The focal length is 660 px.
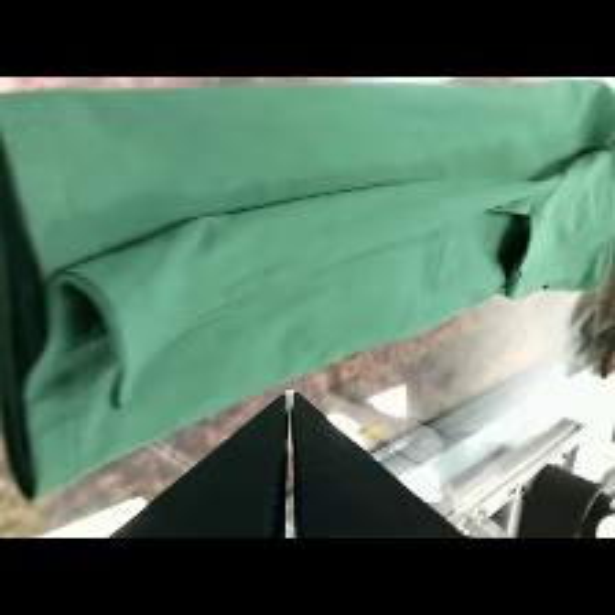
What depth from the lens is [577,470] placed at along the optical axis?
1004mm

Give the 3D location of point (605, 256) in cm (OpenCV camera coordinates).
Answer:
(37.1, -7.2, 76.8)

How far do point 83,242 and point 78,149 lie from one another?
0.040 metres

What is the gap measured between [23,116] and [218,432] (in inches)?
8.64

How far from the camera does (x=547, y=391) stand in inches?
32.61

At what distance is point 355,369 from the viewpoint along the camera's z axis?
19.55 inches

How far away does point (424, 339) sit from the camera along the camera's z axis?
21.95 inches

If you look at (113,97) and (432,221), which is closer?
(113,97)

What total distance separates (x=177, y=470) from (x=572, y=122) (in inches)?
18.79

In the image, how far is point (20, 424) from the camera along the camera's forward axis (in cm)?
29.4

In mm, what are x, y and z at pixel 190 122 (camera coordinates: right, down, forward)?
(-45, -93, 312)

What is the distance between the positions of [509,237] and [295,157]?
297 millimetres

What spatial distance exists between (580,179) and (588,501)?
383 millimetres

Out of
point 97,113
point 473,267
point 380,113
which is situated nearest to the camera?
point 97,113

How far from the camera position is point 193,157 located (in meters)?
0.318

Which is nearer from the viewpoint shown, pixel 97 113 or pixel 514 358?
pixel 97 113

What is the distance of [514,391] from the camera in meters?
0.750

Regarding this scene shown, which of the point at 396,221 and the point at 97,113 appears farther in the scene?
the point at 396,221

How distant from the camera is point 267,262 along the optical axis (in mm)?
368

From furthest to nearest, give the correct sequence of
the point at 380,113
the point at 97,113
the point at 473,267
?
the point at 473,267, the point at 380,113, the point at 97,113

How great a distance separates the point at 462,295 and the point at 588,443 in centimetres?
61.0

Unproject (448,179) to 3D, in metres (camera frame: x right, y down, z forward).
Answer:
(0.120, -0.103, 0.489)

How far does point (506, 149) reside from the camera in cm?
53.8
